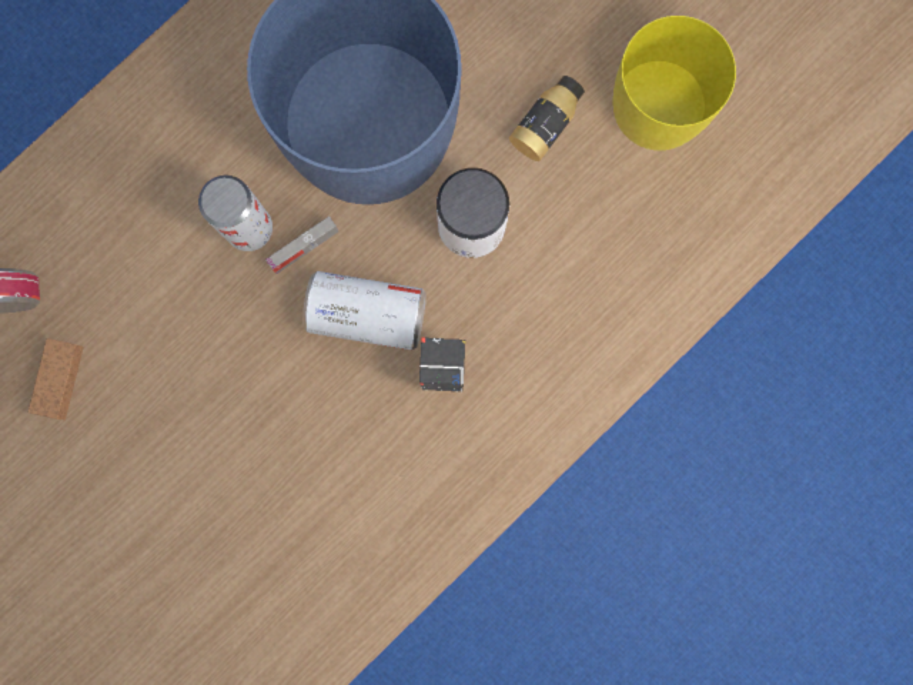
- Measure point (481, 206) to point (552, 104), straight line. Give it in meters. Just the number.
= 0.163
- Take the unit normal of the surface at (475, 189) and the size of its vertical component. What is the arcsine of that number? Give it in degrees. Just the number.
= 90
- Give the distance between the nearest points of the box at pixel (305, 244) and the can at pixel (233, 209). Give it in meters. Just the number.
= 0.020
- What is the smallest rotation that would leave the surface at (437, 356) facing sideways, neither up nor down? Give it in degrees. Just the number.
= 90
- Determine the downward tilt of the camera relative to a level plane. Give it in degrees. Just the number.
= 84
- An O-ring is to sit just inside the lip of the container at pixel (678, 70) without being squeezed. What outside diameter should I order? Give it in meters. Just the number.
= 0.114
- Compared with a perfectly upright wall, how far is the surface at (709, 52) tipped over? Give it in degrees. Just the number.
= 2
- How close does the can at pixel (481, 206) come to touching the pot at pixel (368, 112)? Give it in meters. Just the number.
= 0.024
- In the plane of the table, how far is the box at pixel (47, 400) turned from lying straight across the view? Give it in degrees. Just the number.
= 78
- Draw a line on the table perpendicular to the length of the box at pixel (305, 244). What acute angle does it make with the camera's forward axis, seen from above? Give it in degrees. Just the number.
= 35
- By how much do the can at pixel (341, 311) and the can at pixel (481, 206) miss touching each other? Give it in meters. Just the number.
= 0.055
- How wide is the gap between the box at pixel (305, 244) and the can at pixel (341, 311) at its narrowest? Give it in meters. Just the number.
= 0.030
